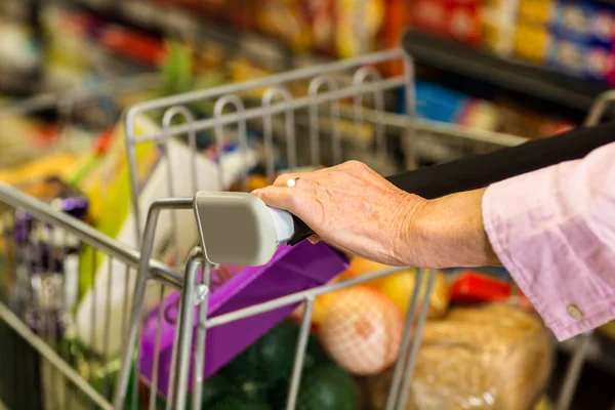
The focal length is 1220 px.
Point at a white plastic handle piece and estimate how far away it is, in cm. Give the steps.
Position in the image: (240, 228)
Endpoints: (195, 215), (287, 240)
Size in pixels = sqrt((287 - 195)**2 + (240 - 215)**2) = 95 px
Real size ~ 8.1 cm
Distance from the camera = focal length * real size / size in pixels = 1220 * 8.1 / 95 = 104.0 cm
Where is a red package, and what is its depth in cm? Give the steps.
Position in the image: (484, 290)
Endpoints: (451, 286), (528, 299)
Size in pixels = sqrt((528 - 451)**2 + (299 - 286)**2) = 78 px
Real size ~ 10.2 cm
Distance from the camera = focal length * real size / size in pixels = 1220 * 10.2 / 78 = 159.5 cm
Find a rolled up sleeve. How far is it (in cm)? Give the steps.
Position in the image: (561, 240)
Endpoints: (550, 168), (573, 334)
Size in pixels = sqrt((573 - 550)**2 + (334 - 168)**2) = 168 px
Real size ~ 14.0 cm
Distance from the camera = focal length * real size / size in pixels = 1220 * 14.0 / 168 = 101.7 cm
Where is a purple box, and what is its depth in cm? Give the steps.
Position in the image: (240, 296)
Endpoints: (139, 366), (336, 251)
Size in pixels = sqrt((336 - 139)**2 + (366 - 251)**2) = 228 px
Real size ~ 23.8 cm
Distance from the camera = focal length * real size / size in pixels = 1220 * 23.8 / 228 = 127.4 cm
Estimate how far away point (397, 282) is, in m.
1.502
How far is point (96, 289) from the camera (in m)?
1.544
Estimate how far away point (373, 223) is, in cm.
107.7
